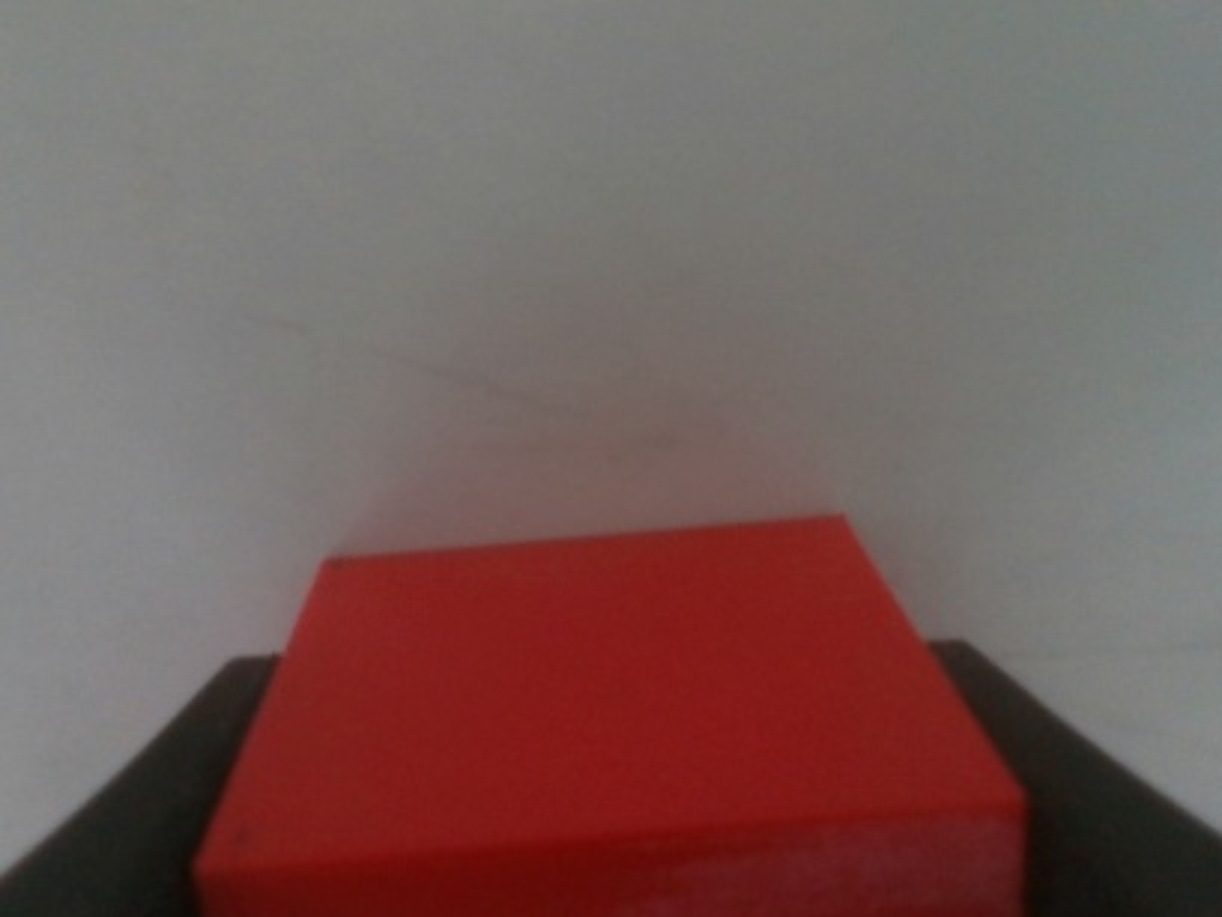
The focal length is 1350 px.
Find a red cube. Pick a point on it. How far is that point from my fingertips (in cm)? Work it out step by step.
Where the fingertips would meet: at (618, 768), depth ≈ 11.9 cm
Red cube: at (616, 742), depth ≈ 9.3 cm
Ahead = object depth − fingertip depth = 9.3 − 11.9 = -2.6 cm
Right of the fingertips ≈ -0.1 cm
Down from the fingertips ≈ -0.9 cm
Straight-line distance = √(ahead² + right² + down²) = √((-2.6)² + (-0.1)² + (-0.9)²) = 2.8 cm
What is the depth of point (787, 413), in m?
0.128
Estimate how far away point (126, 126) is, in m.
0.117
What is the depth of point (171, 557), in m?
0.127
